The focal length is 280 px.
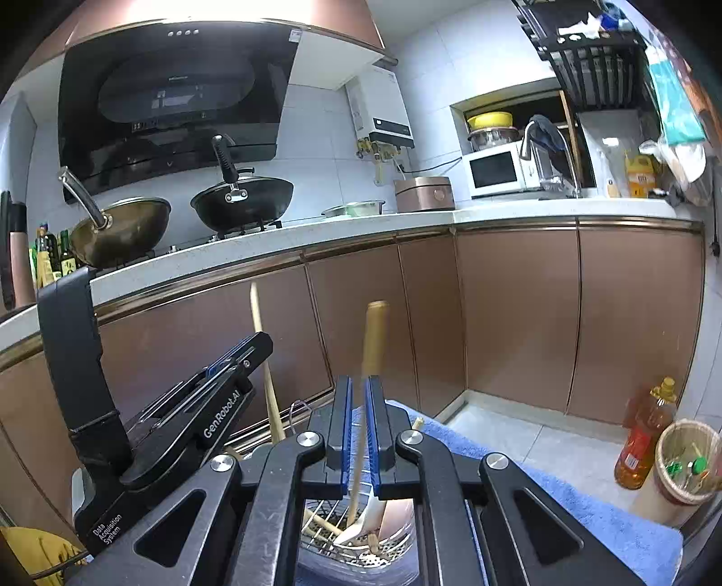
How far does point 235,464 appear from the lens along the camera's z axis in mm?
65

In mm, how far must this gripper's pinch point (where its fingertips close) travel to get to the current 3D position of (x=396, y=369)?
677

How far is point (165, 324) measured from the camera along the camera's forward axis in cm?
40.2

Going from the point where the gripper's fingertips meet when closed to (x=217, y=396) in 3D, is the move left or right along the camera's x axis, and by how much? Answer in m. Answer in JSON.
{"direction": "left", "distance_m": 0.059}

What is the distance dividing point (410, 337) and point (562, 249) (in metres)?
0.541

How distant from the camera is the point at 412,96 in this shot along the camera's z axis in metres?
1.307

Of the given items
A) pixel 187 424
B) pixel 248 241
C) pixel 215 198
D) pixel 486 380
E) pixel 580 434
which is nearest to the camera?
pixel 187 424

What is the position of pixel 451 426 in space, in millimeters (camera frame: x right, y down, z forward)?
(374, 444, 983)

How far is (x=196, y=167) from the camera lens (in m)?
0.817

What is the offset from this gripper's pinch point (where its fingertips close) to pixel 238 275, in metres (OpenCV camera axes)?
(-0.222, -0.108, 0.354)

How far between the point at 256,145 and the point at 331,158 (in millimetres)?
421

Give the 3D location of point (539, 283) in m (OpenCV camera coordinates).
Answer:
(0.564, -0.094, 0.720)

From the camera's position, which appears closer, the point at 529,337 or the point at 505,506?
the point at 505,506

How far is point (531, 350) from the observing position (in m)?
0.800

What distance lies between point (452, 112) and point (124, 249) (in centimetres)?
163.8

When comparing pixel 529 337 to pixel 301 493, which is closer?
pixel 301 493

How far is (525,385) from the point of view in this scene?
84.9cm

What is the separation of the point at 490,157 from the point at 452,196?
1.017ft

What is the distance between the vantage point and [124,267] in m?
0.521

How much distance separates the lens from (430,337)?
2.857 ft

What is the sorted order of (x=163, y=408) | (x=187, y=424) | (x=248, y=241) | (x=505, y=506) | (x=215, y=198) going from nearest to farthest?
(x=505, y=506) < (x=187, y=424) < (x=163, y=408) < (x=248, y=241) < (x=215, y=198)

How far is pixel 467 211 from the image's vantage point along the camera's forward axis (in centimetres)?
83.7

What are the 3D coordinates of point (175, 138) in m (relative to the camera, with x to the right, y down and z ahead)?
(-0.634, -0.613, 0.667)

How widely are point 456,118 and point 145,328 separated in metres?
1.693

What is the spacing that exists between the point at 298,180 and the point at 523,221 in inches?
36.70

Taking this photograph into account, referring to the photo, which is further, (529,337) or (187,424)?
(529,337)

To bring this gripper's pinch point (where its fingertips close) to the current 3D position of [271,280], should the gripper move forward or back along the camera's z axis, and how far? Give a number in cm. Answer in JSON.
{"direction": "forward", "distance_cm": 39.8}
